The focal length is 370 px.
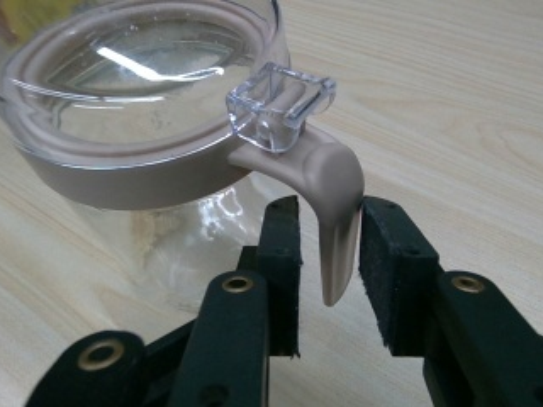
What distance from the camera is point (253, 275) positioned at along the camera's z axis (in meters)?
0.07

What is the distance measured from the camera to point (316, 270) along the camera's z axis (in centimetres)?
16.6

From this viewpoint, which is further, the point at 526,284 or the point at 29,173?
the point at 29,173

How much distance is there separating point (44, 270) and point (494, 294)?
0.598 ft

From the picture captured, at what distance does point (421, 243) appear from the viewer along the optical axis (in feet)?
0.25

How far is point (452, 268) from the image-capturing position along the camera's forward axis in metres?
0.16

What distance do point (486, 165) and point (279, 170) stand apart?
16.1cm

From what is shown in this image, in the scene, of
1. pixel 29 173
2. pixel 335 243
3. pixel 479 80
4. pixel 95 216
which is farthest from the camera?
pixel 479 80

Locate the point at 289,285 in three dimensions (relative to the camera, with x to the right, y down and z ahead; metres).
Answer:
(0.004, 0.017, 0.075)

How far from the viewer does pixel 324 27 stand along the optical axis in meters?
0.29

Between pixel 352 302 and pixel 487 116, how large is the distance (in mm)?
153

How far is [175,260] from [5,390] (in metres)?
0.08

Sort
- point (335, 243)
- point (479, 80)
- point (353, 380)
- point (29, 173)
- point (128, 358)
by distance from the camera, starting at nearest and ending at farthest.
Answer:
point (128, 358) < point (335, 243) < point (353, 380) < point (29, 173) < point (479, 80)

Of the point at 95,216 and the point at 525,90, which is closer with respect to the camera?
the point at 95,216

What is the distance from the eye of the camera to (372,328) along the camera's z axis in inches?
5.85

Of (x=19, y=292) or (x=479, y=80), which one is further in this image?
(x=479, y=80)

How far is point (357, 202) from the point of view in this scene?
0.310 ft

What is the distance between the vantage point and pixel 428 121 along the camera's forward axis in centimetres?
21.9

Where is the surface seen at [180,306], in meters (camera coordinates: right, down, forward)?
(-0.038, 0.044, 0.161)

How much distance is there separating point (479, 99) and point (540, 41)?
0.10 m

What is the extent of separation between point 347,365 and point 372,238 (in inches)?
2.99

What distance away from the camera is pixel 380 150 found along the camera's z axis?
0.21 meters

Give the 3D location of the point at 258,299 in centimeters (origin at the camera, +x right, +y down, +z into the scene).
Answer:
(-0.2, 1.7, 6.6)
